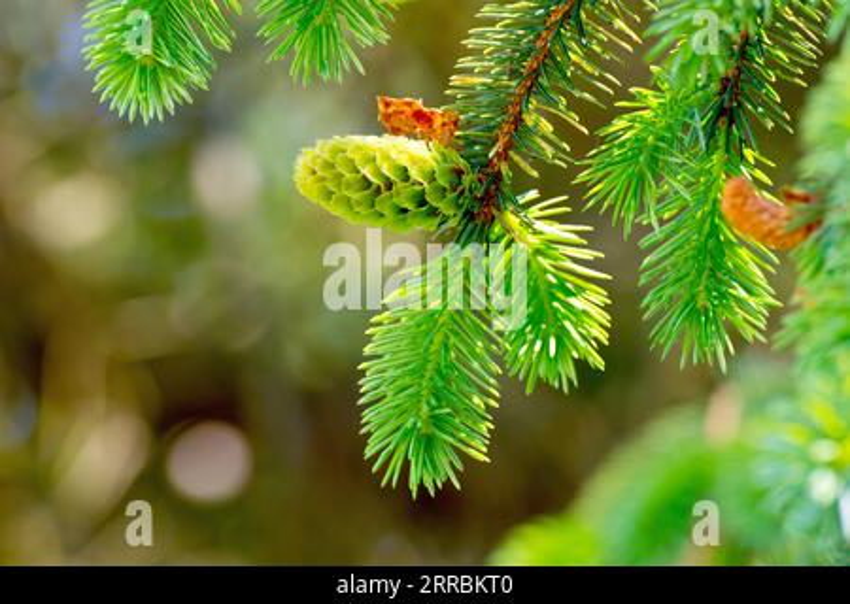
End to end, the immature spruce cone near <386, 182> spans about 5.2 cm.
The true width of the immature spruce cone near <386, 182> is 2.7 cm.
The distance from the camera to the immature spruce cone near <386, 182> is 46.6 cm.
